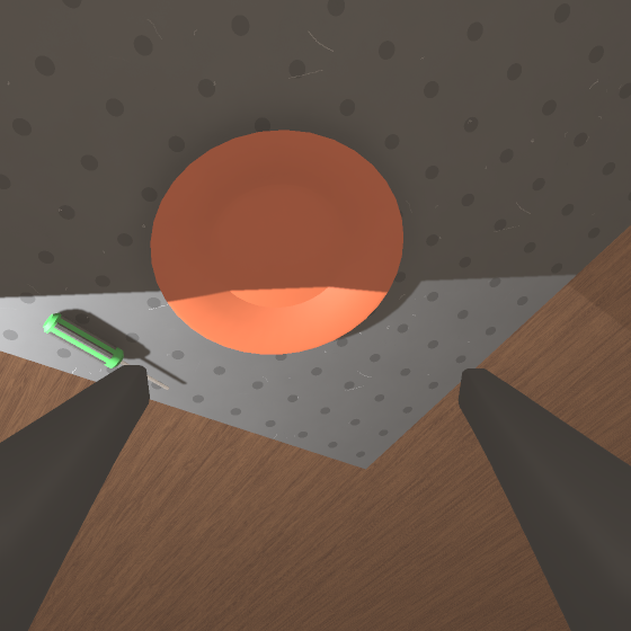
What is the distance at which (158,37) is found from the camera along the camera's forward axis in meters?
0.285

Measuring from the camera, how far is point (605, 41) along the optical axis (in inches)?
12.90

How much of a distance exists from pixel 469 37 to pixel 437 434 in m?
1.887

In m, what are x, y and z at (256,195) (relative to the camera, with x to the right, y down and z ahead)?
(-0.043, -0.088, 0.349)

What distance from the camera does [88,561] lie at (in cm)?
216.4

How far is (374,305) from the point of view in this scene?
41.0 cm

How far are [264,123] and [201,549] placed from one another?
2.350 meters

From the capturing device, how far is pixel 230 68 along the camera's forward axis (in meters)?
0.301

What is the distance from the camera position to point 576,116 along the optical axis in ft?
1.170

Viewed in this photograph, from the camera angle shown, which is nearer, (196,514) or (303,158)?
(303,158)

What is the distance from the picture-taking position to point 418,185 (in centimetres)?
36.9

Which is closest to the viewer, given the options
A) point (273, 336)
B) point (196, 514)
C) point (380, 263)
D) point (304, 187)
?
point (304, 187)

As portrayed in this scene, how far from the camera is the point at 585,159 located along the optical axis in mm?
379

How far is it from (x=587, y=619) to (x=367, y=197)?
0.313 m

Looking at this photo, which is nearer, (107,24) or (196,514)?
(107,24)

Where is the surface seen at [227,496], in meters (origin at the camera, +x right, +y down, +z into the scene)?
(-0.379, 0.775, 2.039)

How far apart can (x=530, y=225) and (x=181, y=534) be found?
7.204 ft
